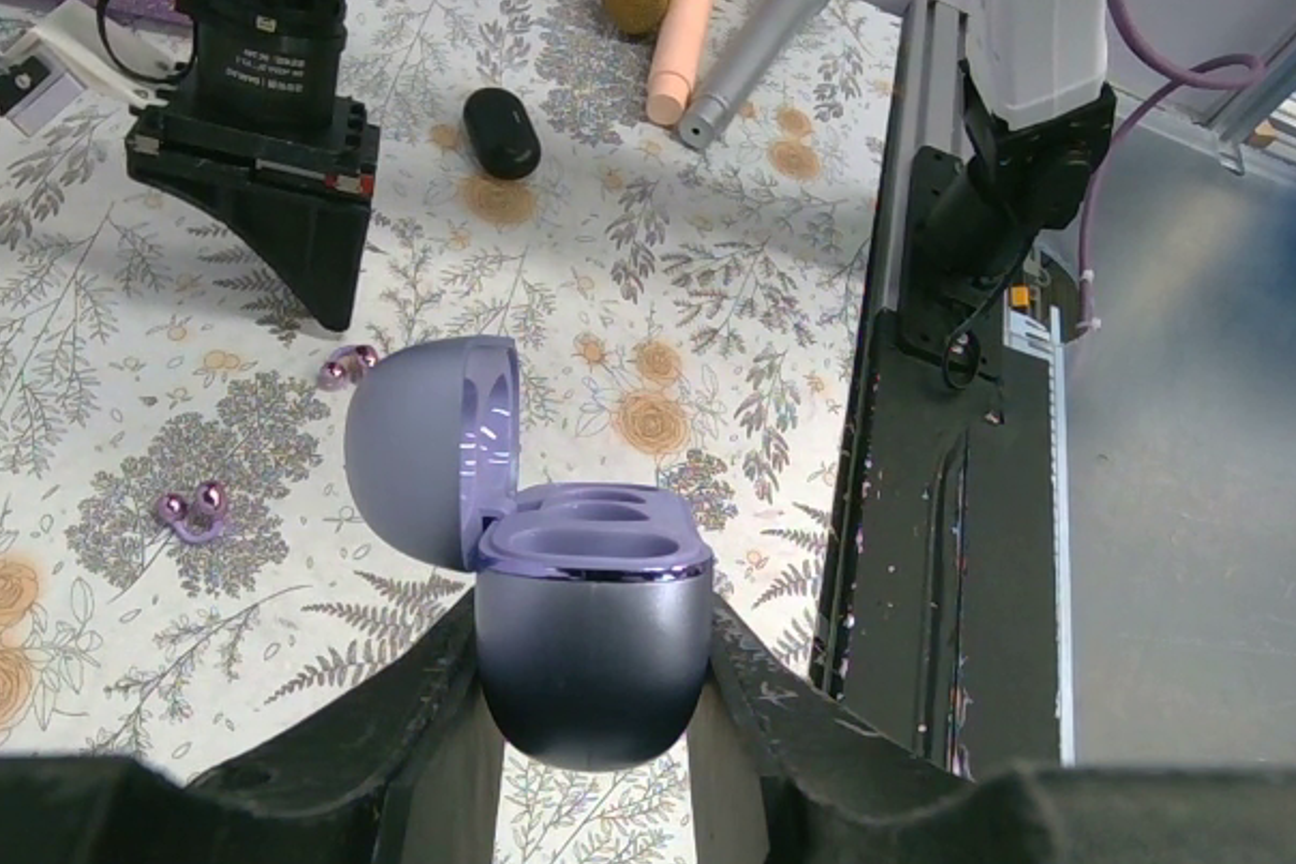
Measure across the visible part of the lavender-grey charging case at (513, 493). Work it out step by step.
True span ~ 5.3 cm
Edges: (418, 346), (674, 741)
Span in the image = sqrt((674 - 418)**2 + (741 - 346)**2) = 471 px
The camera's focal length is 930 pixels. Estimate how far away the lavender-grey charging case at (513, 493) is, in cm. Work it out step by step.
Distance from the camera = focal length * true span / span in the image = 930 * 5.3 / 471 = 10.5 cm
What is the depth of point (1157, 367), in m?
0.627
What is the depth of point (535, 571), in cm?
9.6
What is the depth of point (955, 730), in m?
0.453
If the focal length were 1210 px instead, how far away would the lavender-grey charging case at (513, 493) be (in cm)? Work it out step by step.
Distance from the camera = focal length * true span / span in the image = 1210 * 5.3 / 471 = 13.6 cm
